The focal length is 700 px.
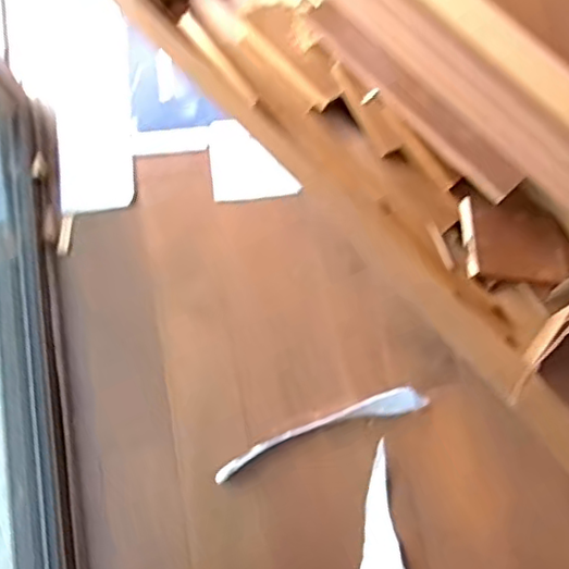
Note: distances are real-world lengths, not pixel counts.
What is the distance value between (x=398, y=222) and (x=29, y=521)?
29.62 inches

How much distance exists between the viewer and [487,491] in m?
1.123

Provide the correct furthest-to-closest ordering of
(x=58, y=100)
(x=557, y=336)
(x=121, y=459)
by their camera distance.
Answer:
(x=58, y=100), (x=121, y=459), (x=557, y=336)

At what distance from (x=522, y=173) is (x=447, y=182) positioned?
11.5 centimetres

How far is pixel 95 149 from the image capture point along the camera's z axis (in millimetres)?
1235

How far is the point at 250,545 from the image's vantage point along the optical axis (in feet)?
3.611

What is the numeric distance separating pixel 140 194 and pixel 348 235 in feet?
1.215

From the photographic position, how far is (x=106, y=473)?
1128 millimetres

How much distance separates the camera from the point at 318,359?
1155mm

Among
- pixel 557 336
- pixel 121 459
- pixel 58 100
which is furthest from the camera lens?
pixel 58 100

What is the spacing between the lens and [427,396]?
3.755ft

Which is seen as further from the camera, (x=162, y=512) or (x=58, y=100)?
(x=58, y=100)

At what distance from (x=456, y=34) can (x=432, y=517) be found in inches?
30.28

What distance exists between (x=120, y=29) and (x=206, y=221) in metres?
0.410

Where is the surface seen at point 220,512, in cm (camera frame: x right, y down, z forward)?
(-10.1, 36.1, 111.2)

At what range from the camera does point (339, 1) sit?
115.4 cm

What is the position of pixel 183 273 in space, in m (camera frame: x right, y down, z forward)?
(-0.171, -0.018, 1.185)

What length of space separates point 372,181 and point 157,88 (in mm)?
423

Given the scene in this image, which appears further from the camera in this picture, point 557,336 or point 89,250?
point 89,250

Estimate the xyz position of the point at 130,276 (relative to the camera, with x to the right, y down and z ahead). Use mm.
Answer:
(-264, -13, 1196)

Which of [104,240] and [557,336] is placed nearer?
[557,336]

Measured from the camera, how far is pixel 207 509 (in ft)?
3.655

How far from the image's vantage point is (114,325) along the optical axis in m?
1.184
